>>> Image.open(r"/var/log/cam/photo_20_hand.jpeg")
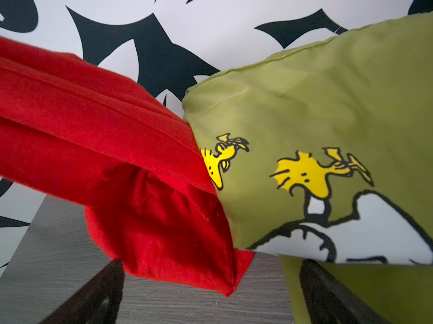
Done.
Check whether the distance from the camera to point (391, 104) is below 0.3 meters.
yes
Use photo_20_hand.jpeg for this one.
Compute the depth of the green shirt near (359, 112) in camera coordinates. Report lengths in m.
It's 0.159 meters away.
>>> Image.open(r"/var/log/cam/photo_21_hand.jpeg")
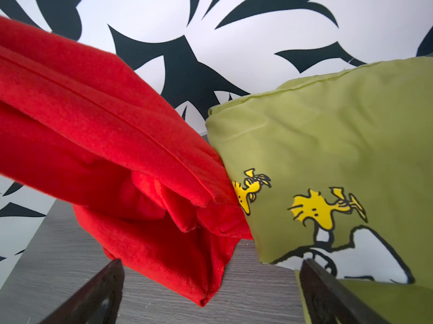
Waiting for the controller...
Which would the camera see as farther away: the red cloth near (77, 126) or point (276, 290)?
Point (276, 290).
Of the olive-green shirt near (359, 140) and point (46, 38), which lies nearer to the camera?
Should be point (46, 38).
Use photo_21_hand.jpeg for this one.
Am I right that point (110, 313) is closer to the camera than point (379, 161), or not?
yes
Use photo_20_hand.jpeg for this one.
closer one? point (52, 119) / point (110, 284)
It looks like point (110, 284) is nearer.
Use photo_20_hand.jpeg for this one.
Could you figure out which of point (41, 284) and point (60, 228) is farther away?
The farther one is point (60, 228).
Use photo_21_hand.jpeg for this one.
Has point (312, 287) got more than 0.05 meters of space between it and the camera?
yes
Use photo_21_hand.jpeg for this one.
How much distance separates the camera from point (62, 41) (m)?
0.117 meters from the camera.
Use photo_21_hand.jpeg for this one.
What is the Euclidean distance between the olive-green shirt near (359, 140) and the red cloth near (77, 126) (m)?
The distance is about 0.242 meters.
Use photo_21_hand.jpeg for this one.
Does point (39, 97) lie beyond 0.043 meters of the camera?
yes
